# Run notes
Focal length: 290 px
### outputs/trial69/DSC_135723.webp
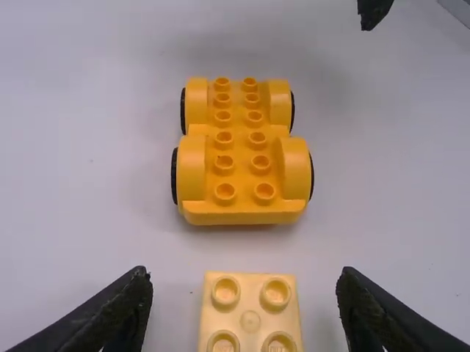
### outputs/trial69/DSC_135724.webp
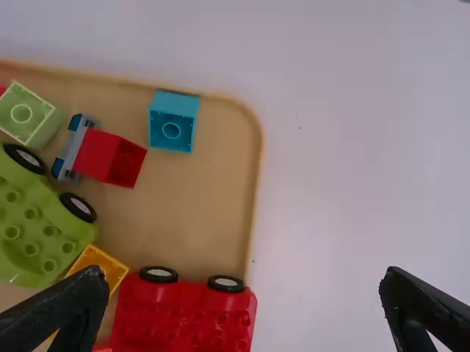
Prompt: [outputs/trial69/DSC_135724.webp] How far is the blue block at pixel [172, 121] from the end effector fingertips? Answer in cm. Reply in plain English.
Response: Around 14.0 cm, I'd say.

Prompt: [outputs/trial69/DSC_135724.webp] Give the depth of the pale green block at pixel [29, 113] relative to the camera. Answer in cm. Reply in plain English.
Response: It's about 19.3 cm away.

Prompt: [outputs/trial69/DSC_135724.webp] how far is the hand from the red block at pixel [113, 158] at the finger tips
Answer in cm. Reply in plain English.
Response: It's 13.9 cm.

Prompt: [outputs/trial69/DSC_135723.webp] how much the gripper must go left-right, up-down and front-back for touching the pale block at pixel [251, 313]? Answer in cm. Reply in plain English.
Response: 0.3 cm to the right, 0.6 cm down and 0.7 cm back, gripper frame.

